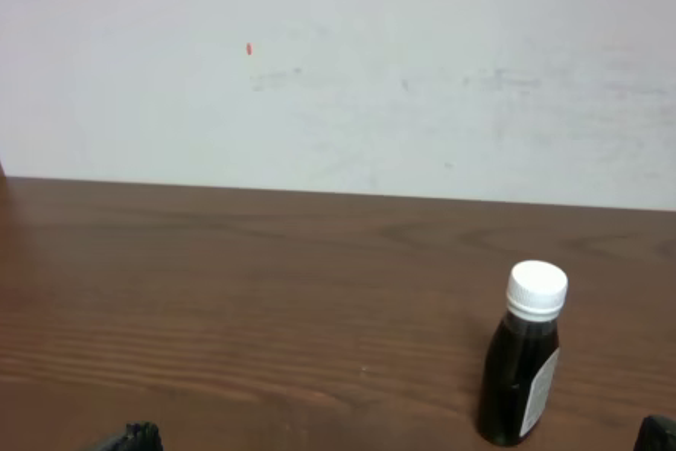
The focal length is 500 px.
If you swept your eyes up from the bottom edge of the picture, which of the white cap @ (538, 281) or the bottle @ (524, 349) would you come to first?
the bottle
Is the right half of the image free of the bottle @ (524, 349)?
no
